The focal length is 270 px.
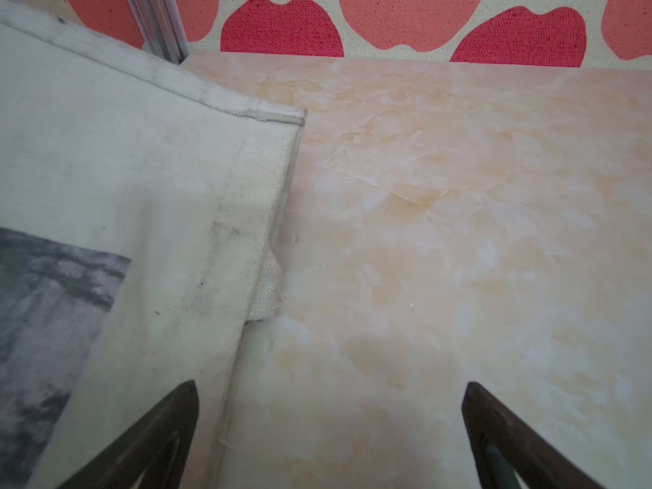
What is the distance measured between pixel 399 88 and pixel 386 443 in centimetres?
31.7

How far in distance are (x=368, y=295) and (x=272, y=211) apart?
0.069 metres

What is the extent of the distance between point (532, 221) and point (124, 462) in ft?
0.782

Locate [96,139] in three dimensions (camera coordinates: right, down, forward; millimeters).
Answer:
(-101, -43, 121)

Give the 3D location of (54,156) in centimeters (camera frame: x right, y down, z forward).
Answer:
(-11.2, -3.4, 11.4)

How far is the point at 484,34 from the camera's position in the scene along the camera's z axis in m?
0.342

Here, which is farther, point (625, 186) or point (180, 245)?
point (625, 186)

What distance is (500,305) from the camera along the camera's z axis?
0.500 feet

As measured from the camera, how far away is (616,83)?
32.6 centimetres

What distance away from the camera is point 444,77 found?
1.074 ft

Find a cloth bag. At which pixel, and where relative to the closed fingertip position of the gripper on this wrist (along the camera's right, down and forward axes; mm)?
(91, 190), offset (-99, -70, 18)

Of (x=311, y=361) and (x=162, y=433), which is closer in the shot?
(x=162, y=433)

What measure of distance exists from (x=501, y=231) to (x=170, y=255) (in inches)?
7.81

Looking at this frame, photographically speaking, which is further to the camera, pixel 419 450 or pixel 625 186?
pixel 625 186

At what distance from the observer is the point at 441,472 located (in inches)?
4.33

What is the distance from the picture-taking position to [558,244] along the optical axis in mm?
178

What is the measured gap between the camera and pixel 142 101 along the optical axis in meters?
0.131

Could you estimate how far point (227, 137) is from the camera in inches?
5.48
